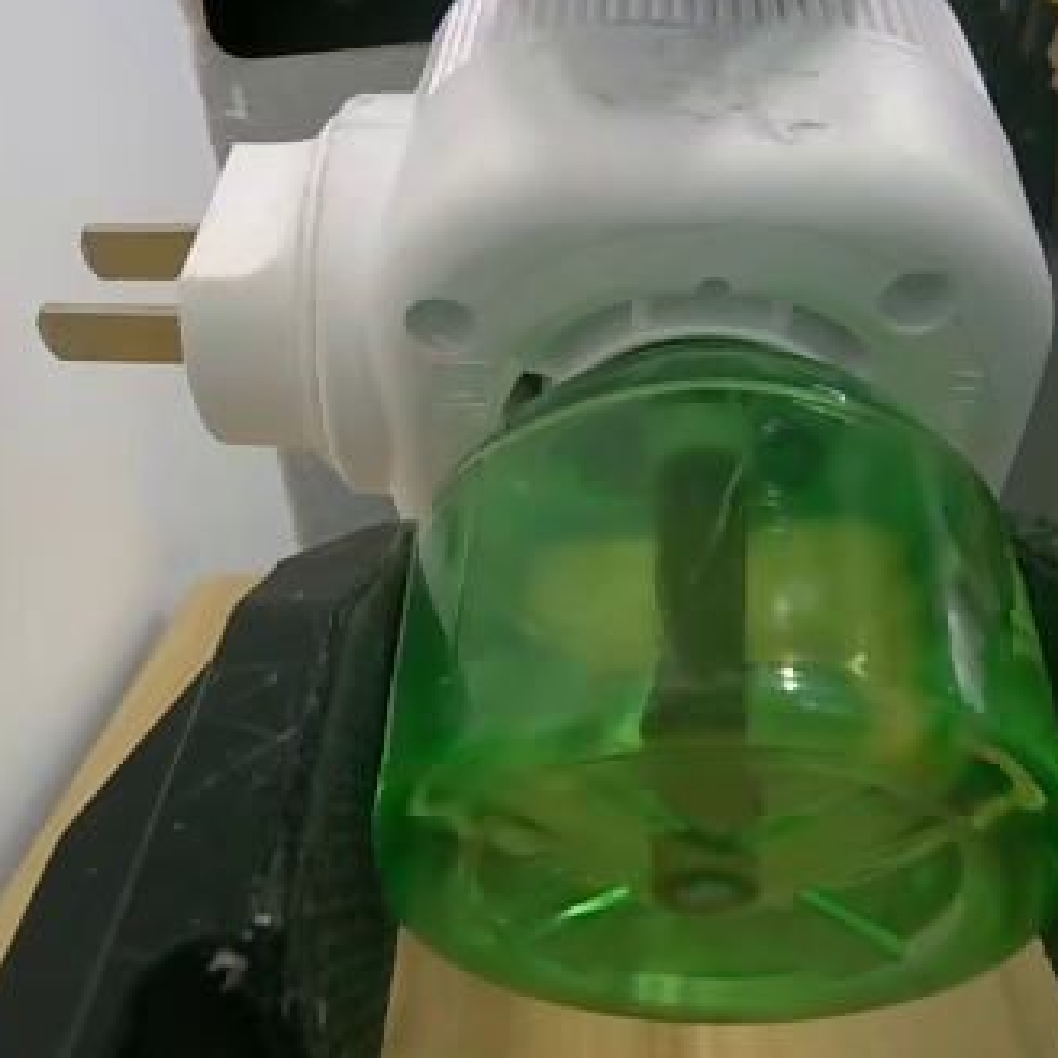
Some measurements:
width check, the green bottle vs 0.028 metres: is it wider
Yes

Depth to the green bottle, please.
0.07 metres

